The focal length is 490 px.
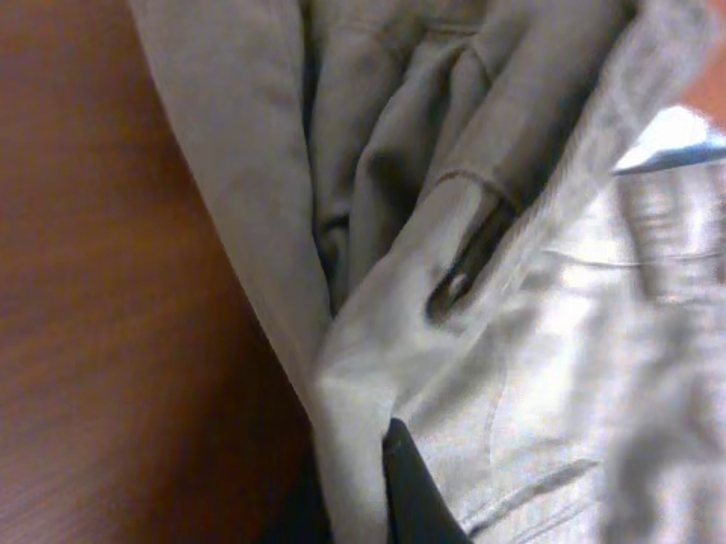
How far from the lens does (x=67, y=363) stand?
0.130 metres

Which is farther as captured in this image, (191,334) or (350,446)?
(191,334)

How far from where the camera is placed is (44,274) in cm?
12.7

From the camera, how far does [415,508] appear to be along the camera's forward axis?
2.43 inches

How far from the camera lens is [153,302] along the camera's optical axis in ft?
0.455

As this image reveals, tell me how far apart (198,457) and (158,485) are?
1.3 cm

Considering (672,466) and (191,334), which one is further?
(672,466)

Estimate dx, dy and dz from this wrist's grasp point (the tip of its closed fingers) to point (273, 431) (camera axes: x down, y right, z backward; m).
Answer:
(0.016, -0.028, -0.060)

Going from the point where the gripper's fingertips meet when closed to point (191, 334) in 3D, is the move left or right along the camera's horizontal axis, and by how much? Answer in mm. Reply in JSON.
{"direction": "left", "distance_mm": 50}

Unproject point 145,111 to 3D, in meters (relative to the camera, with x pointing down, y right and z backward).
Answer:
(-0.044, -0.060, -0.136)

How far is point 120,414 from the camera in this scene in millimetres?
136

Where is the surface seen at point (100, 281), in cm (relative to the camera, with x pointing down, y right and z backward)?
(0.3, -7.1, -13.3)

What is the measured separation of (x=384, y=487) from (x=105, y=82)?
0.125m

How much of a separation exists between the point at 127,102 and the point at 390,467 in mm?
119

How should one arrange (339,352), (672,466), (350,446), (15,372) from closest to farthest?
(350,446) < (339,352) < (15,372) < (672,466)

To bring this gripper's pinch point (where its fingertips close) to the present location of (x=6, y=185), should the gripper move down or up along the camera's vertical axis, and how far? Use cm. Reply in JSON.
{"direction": "up", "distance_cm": 5.6}

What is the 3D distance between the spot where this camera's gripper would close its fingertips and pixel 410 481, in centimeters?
2.8

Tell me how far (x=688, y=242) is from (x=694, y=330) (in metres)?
0.047

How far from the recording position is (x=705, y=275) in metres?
0.251

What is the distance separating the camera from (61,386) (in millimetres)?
130

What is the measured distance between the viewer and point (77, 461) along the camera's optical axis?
13.2cm

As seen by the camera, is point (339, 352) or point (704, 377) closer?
point (339, 352)

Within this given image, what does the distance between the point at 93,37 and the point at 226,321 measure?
8.5 cm

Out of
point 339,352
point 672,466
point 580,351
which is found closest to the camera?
point 339,352

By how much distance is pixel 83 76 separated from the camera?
0.129 metres

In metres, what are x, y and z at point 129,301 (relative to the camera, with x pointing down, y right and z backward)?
(0.008, -0.065, -0.136)

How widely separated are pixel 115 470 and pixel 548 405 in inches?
6.25
